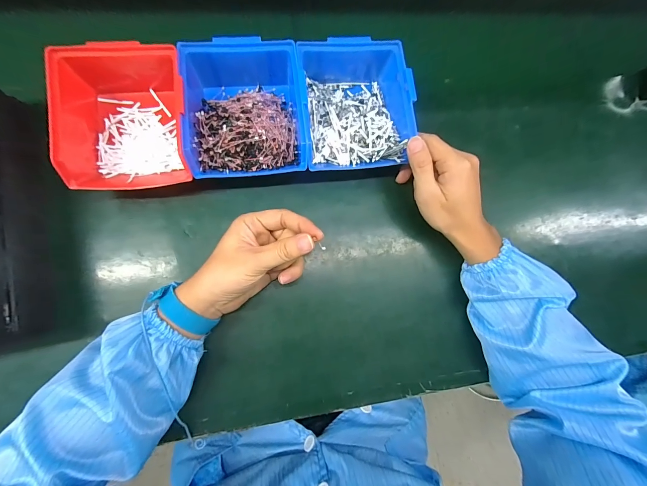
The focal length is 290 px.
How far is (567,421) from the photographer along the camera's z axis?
269 mm

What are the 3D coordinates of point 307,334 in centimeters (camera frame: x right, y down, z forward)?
(-1.9, 10.7, 33.5)

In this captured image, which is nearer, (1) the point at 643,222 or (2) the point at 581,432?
(2) the point at 581,432

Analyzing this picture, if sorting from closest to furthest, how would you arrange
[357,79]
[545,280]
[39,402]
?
[39,402] → [545,280] → [357,79]

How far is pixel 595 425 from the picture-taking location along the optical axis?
25.8cm

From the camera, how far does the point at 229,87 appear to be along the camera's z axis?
35.3 cm

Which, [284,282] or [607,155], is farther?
[607,155]

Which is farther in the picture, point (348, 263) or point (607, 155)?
point (607, 155)

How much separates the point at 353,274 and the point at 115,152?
0.306 metres

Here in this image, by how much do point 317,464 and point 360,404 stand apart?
9.1 cm

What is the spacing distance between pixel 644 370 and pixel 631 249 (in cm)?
34.2

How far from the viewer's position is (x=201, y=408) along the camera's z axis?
1.011 feet

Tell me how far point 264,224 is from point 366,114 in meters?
0.171

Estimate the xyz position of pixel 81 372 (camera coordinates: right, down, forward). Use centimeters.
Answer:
(-21.5, 11.5, 25.4)

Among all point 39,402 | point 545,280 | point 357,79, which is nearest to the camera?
point 39,402

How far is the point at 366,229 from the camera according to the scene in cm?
35.9

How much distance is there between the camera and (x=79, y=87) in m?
0.312

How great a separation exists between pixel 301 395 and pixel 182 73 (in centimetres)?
36.4

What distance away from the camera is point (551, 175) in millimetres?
398

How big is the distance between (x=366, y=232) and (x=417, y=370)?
0.177 metres

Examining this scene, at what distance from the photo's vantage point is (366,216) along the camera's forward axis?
14.18 inches

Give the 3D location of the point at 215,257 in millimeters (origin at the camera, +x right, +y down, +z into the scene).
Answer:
(-104, 14, 274)

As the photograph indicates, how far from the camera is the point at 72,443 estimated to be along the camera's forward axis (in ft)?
0.776
